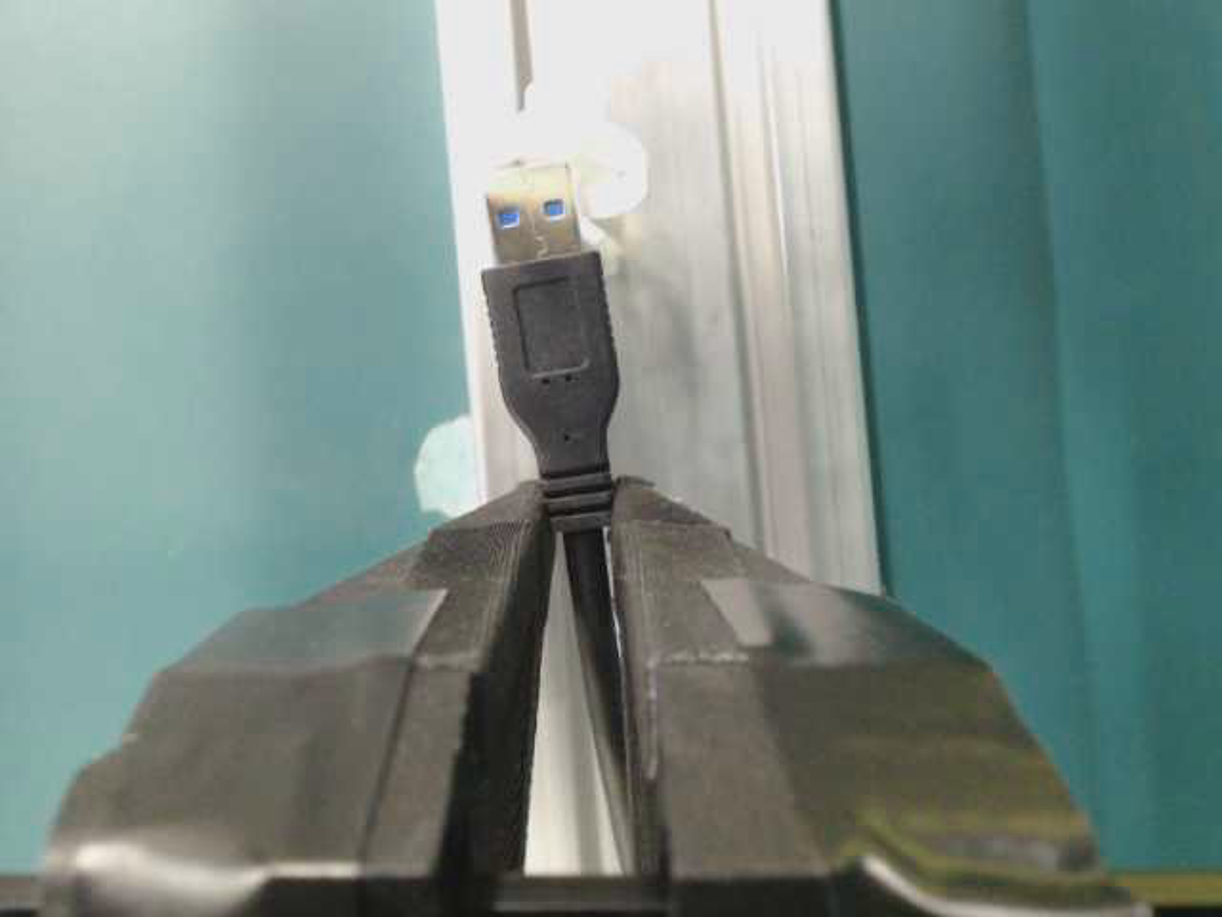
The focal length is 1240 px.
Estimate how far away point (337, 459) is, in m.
0.208
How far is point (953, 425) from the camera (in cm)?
21.6
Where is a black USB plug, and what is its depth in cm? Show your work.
Pixel: (545, 291)
Endpoints: (496, 357), (611, 339)
Apparent size = sqrt((611 - 496)^2 + (357 - 339)^2) = 116 px
Physical size ≈ 1.5 cm
Depth = focal length * physical size / apparent size = 1240 * 1.5 / 116 = 16.0 cm
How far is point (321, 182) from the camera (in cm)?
20.9
